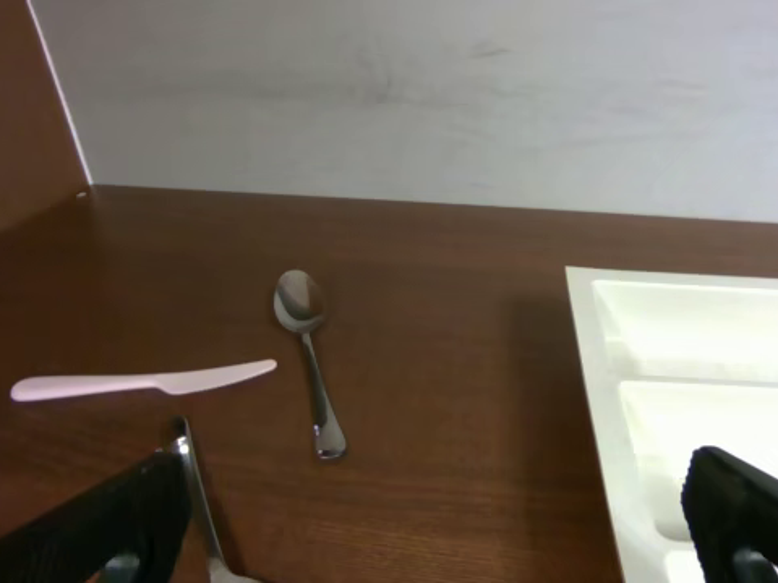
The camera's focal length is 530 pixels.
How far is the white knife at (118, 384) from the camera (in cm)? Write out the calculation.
Real size ~ 16.6 cm
Endpoints: (11, 393), (260, 374)
Size in pixels = sqrt((260 - 11)**2 + (393 - 374)**2) = 250 px
Depth = focal length * real size / size in pixels = 530 * 16.6 / 250 = 35.2 cm
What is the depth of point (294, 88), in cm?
59.9
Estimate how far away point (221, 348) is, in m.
0.400
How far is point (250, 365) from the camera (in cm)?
38.1
